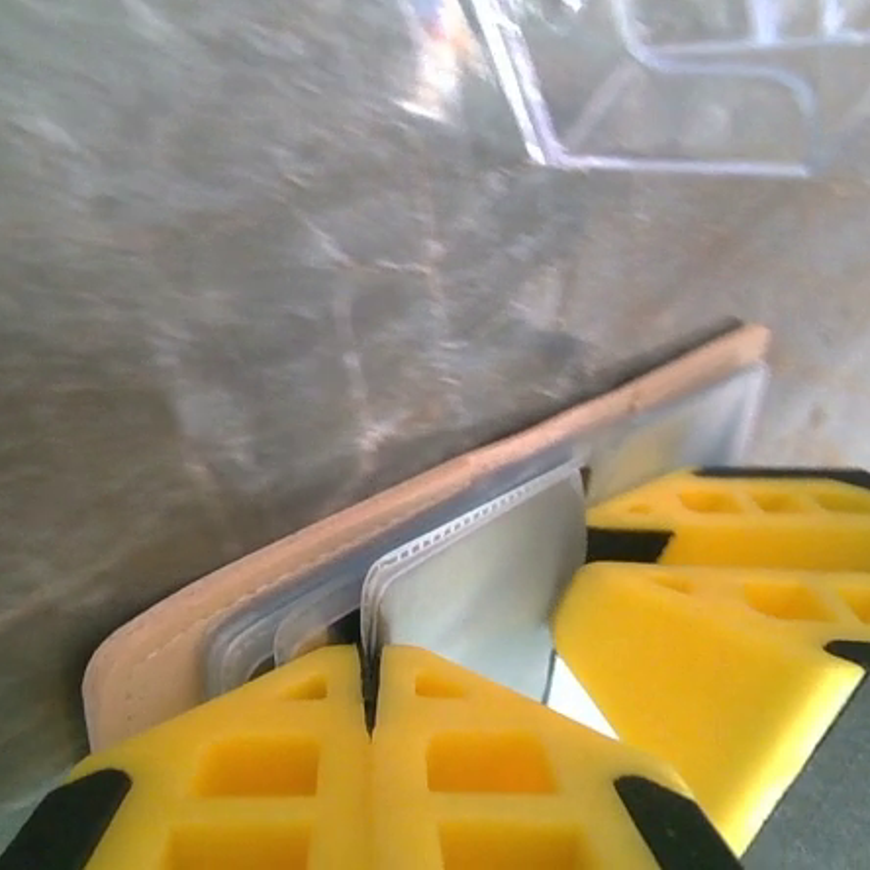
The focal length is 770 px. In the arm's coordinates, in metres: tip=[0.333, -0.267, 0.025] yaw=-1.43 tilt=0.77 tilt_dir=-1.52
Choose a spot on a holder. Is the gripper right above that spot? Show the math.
Holder: at (682, 48)
Where the gripper would land: (324, 650)
Gap right in the picture ≈ 0.076 m
Gap up in the picture ≈ 0.064 m
Picture right, in the arm's axes = (cos(yaw), sin(yaw)) = (cos(-1.43), sin(-1.43)) = (0.140, -0.990)
Picture up, in the arm's axes = (-sin(yaw), cos(yaw)) = (0.990, 0.140)
Move = gap right · picture right + gap up · picture up = 0.076 · (0.140, -0.990) + 0.064 · (0.990, 0.140) = (0.074, -0.066) m
Goal = tip + move = (0.333, -0.267) + (0.074, -0.066) = (0.407, -0.333) m
Length of the move = √(0.074² + (-0.066)²) = 0.099 m
Lined up (within 0.02 m)? 0.099 ≥ 0.02, so no
